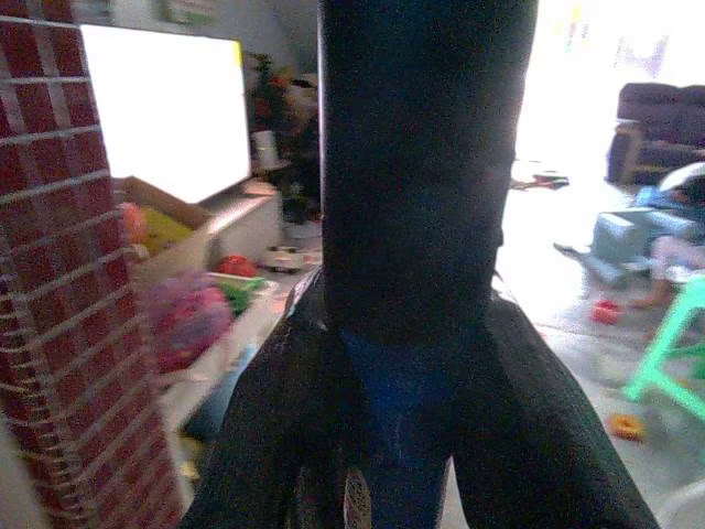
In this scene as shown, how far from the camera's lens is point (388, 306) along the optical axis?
0.063m

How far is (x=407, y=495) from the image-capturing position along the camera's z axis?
7.5 centimetres

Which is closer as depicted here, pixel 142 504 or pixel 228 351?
pixel 142 504

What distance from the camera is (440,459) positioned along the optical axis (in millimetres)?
74

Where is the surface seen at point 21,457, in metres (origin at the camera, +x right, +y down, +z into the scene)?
(-0.384, 0.231, 0.525)

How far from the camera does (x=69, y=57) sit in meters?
0.454

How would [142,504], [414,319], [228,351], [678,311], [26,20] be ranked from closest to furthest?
[414,319]
[26,20]
[142,504]
[228,351]
[678,311]

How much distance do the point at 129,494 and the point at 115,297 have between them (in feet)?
0.954

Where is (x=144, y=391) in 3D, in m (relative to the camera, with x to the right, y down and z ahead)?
(-0.293, 0.188, 0.636)

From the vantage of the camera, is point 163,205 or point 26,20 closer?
point 26,20

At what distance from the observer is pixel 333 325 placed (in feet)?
0.222

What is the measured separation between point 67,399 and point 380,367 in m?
0.559

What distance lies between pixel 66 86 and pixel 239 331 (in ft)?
2.045

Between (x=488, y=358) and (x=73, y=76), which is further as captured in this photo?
(x=73, y=76)

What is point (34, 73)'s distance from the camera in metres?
0.420

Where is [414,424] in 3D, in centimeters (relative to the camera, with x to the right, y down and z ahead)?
(1.0, 2.6, 7.0)

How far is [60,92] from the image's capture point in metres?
0.446

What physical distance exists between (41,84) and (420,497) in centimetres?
50.9

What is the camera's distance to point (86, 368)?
52.4cm

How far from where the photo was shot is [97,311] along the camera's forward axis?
1.737 feet

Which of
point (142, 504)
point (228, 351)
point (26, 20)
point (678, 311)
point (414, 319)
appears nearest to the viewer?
point (414, 319)

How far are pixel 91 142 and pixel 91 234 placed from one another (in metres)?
0.101
